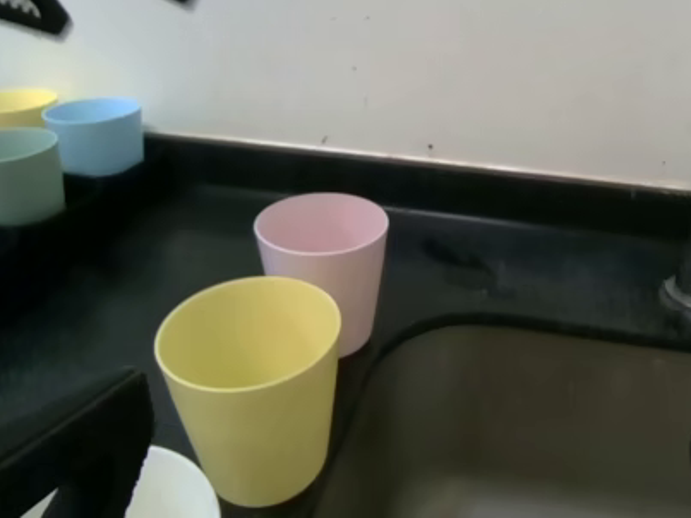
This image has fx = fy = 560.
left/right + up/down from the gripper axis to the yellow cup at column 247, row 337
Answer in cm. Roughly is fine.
To line the gripper up with the yellow cup at column 247, row 337 in its own frame, it should move 9 centimetres left and 11 centimetres down.
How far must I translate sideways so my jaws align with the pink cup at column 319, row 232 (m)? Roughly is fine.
Just about 0.07 metres left.
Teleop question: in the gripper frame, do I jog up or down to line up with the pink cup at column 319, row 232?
In the end effector's frame, the vertical direction toward the pink cup at column 319, row 232 is down.
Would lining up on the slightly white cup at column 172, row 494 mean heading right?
Nope
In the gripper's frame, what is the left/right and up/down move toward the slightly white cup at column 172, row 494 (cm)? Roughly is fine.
Move the gripper 12 centimetres left and 16 centimetres down.
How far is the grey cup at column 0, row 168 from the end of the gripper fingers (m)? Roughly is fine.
approx 0.40 metres
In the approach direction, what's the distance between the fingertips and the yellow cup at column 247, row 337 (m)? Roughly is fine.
The yellow cup at column 247, row 337 is 0.14 metres ahead.
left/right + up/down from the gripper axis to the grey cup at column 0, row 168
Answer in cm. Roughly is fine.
In the gripper's own frame, pointing the fingers straight at the grey cup at column 0, row 168 calls for a shift of 29 centimetres left and 8 centimetres down.
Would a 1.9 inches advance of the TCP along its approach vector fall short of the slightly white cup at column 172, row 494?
Yep
